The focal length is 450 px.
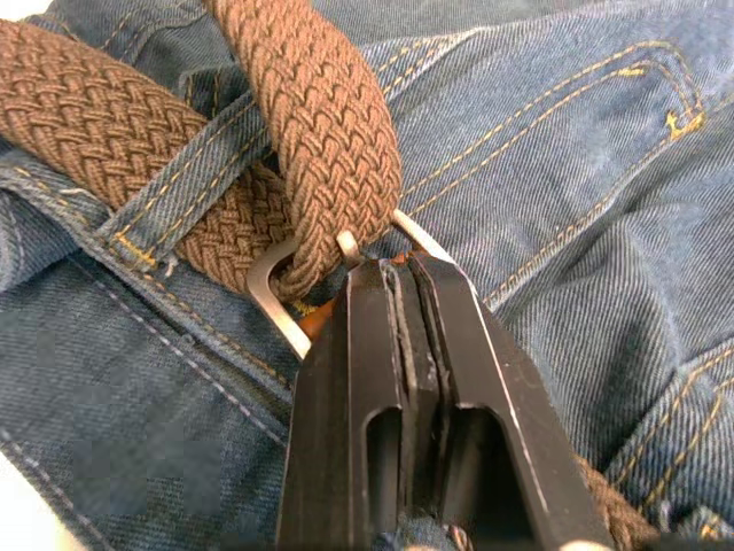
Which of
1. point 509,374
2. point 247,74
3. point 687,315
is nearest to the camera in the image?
point 509,374

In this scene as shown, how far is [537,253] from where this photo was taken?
0.115 metres

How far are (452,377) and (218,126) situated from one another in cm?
7.5

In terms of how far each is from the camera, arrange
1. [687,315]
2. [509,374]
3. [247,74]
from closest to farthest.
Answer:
[509,374], [247,74], [687,315]

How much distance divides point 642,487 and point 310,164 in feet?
0.296

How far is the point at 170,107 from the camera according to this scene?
0.106 m

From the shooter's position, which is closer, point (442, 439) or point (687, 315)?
point (442, 439)

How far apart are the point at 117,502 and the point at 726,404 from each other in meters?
0.128

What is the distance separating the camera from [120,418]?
9.9cm

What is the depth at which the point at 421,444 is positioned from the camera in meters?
0.063

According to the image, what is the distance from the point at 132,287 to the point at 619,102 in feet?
0.484

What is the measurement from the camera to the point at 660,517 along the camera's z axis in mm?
83

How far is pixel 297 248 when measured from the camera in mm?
93

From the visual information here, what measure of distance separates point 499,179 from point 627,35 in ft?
0.213

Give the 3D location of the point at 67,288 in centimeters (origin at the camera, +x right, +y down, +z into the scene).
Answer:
(-7.5, 0.4, 11.1)

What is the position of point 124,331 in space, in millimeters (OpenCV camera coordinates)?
(-58, 14, 107)

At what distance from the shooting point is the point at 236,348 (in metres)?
0.103

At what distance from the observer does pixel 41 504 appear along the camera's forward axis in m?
0.091

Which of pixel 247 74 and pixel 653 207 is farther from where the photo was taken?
pixel 653 207

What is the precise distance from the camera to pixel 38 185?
0.318ft

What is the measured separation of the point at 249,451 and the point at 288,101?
0.239 ft

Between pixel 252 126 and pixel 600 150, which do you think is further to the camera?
pixel 600 150

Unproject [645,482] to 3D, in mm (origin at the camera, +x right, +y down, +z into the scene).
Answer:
(54, 41, 86)
